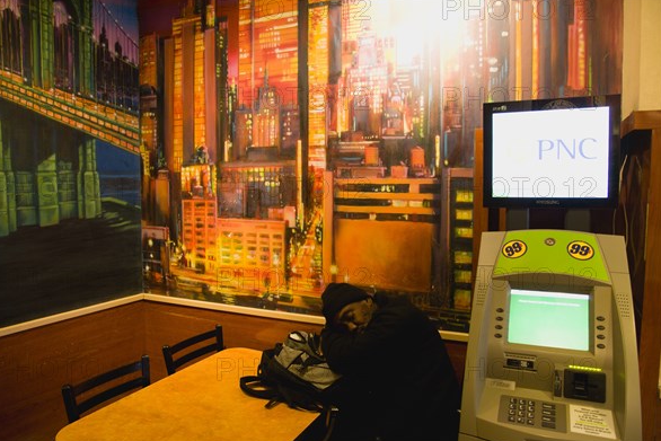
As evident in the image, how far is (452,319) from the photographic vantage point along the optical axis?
8.31ft

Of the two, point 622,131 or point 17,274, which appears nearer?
point 622,131

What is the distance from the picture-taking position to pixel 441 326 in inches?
101

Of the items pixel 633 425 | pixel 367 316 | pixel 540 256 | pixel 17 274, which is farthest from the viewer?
pixel 17 274

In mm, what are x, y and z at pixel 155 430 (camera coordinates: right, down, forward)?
(-657, 785, 1682)

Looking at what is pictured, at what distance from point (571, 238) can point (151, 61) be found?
3.07 m

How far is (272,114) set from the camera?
9.59 ft

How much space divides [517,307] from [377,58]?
5.36 ft

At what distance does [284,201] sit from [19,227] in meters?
1.56

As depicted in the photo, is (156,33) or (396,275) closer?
(396,275)

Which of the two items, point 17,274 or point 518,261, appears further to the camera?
point 17,274

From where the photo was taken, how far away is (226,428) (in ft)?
5.60

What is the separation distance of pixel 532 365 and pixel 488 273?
1.17 feet

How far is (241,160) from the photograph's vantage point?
10.0ft

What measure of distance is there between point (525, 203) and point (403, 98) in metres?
1.05

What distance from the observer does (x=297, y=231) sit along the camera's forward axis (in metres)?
2.89

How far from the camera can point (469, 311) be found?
2495mm

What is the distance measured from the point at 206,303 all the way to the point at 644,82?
9.25 ft

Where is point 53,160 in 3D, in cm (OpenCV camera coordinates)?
(-174, -37, 281)

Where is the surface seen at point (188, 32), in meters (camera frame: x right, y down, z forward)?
(-1.01, -1.34, 3.20)

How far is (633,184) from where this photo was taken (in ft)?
6.18

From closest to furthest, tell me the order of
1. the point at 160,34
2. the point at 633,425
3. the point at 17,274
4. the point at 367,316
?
the point at 633,425, the point at 367,316, the point at 17,274, the point at 160,34

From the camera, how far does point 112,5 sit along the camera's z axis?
10.5 ft
